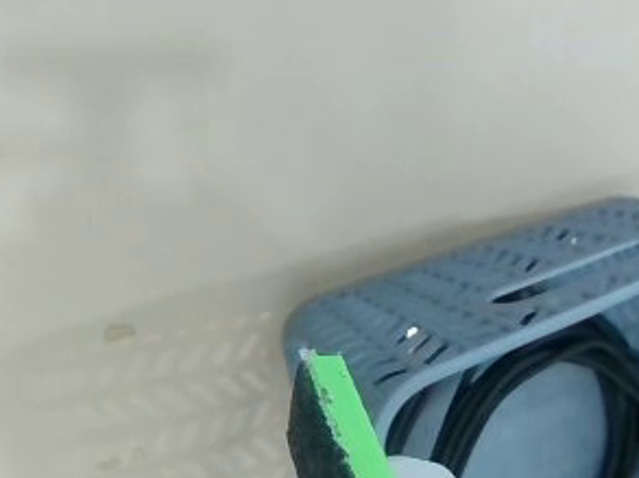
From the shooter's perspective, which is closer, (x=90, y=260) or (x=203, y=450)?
(x=90, y=260)

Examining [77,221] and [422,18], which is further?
[422,18]

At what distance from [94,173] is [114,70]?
0.041 meters

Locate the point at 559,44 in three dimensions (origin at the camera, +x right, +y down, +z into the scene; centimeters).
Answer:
(11.3, -8.9, 35.2)

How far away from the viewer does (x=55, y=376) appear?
1.026 feet

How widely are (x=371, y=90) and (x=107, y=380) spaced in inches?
6.47

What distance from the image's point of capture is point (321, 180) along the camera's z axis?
0.330 metres

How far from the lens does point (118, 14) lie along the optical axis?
29.6 centimetres

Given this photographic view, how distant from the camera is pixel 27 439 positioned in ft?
1.029

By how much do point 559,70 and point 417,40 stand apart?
0.074 meters

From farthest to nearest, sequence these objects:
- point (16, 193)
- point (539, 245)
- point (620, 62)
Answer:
point (620, 62)
point (539, 245)
point (16, 193)

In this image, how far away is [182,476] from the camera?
0.336 metres

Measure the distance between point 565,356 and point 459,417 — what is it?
0.063 m

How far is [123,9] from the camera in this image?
0.970ft

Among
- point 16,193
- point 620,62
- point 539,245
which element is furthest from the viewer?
point 620,62

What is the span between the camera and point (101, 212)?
307 millimetres

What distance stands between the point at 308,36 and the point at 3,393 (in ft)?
0.640

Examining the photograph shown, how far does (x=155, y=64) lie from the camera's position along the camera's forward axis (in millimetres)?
303

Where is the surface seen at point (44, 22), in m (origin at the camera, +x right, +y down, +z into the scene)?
(-0.107, -0.082, 0.288)

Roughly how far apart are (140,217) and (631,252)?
194mm

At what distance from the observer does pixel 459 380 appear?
0.356m

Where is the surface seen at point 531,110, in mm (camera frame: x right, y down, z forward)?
(97, -58, 353)

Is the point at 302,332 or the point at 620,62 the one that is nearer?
the point at 302,332
